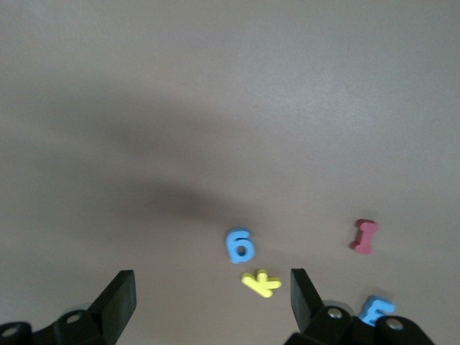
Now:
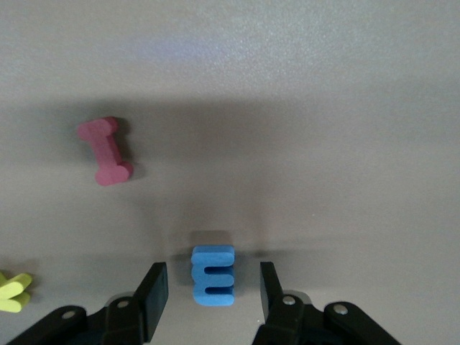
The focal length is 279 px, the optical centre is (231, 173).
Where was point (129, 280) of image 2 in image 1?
[331, 298]
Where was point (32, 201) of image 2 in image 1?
[312, 242]
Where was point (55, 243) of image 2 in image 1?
[308, 266]
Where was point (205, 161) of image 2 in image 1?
[405, 253]
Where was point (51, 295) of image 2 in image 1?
[285, 292]
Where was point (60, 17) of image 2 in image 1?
[382, 171]
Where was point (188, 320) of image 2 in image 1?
hidden
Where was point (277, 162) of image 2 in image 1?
[437, 265]
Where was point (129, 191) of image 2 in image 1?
[362, 254]
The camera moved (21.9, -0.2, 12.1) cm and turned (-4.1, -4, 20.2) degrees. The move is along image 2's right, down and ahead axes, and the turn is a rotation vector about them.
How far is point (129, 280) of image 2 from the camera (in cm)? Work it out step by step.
Same point in image 1: (331, 298)
Lens distortion: small
Corrected for the turn = (331, 298) rotated by (4.1, 4, -20.2) degrees = (385, 233)
Disparity in x = 385 - 129 = 256 px
Pixels from centre = 385 - 231 = 154 px
Depth = (focal length * move right - pixels from centre * move ahead) / disparity = (279 * 21.9 - 154 * 12.1) / 256 = (6110.1 - 1863.4) / 256 = 4246.7 / 256 = 16.6 cm
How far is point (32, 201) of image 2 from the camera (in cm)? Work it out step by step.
Same point in image 1: (312, 242)
Lens distortion: small
Corrected for the turn = (312, 242) rotated by (4.1, 4, -20.2) degrees = (348, 187)
Disparity in x = 348 - 32 = 316 px
Pixels from centre = 348 - 231 = 117 px
Depth = (focal length * move right - pixels from centre * move ahead) / disparity = (279 * 21.9 - 117 * 12.1) / 316 = (6110.1 - 1415.7) / 316 = 4694.4 / 316 = 14.9 cm
